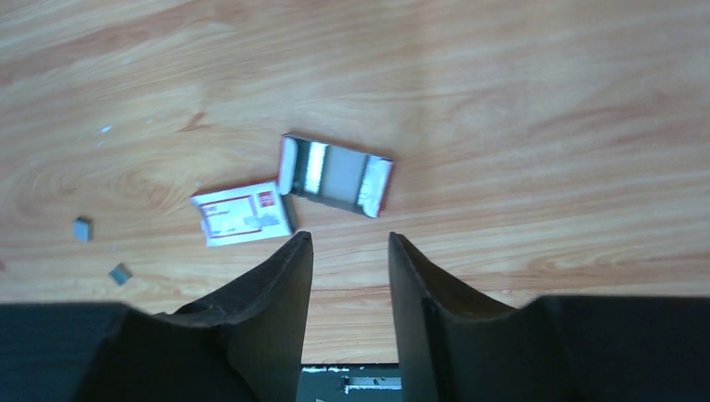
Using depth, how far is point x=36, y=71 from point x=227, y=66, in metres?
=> Roughly 0.151 metres.
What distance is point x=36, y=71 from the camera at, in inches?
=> It's roughly 10.0 inches from the lens.
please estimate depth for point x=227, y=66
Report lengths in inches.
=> It's roughly 8.9 inches from the lens.
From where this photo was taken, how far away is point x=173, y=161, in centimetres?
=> Around 25.6 centimetres.
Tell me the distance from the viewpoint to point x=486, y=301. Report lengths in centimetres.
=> 7.8 centimetres, roughly.
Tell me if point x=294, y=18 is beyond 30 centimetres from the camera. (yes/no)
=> no
